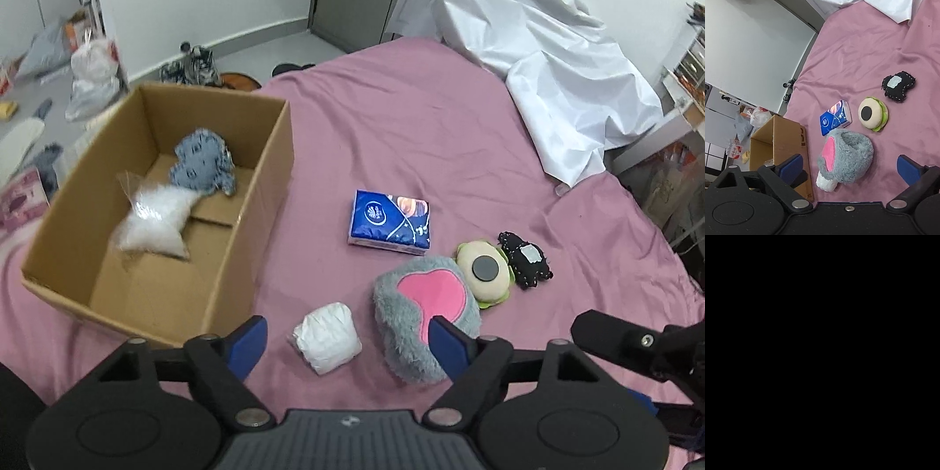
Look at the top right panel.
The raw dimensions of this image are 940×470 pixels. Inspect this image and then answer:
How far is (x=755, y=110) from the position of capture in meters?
1.432

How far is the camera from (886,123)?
0.253m

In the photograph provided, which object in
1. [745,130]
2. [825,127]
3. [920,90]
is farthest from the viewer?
[745,130]

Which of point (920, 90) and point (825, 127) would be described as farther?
point (825, 127)

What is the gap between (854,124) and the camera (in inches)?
12.19

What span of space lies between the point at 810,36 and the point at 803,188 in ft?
5.095

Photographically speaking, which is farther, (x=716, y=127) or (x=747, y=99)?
(x=716, y=127)

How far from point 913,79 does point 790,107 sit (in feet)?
1.235

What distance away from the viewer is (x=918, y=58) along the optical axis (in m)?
0.237

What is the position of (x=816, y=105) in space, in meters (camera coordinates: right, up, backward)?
(-0.016, 0.031, -0.420)

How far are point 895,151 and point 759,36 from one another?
1431 mm

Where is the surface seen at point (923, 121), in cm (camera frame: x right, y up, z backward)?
(14.3, -0.7, -20.5)

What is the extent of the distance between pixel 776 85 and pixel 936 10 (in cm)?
137.9

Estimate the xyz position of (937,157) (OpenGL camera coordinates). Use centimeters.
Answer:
(14.7, -5.3, -17.5)

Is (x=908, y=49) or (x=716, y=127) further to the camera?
(x=716, y=127)

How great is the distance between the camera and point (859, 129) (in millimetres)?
297

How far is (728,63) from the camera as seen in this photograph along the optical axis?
1.154 metres

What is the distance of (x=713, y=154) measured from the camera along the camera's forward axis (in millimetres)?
2512

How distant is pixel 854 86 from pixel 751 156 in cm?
33.3

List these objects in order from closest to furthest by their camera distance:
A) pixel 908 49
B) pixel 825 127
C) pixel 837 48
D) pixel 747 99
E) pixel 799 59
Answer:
pixel 908 49
pixel 825 127
pixel 837 48
pixel 747 99
pixel 799 59

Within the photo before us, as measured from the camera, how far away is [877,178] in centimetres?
23.5

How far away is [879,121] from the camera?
246 millimetres

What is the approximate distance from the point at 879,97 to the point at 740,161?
7.661 ft
